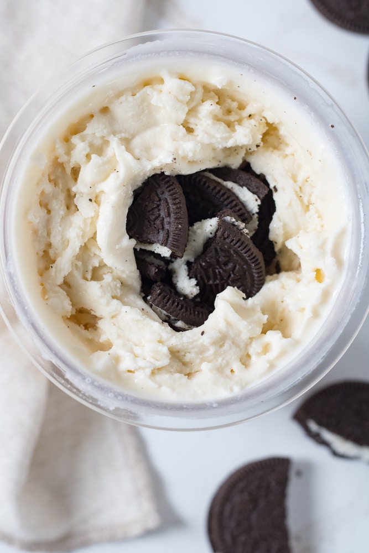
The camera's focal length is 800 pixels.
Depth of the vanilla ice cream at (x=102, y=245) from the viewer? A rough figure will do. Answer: Roughly 21 centimeters from the viewpoint.
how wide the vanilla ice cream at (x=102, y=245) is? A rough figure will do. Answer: About 9 centimeters.
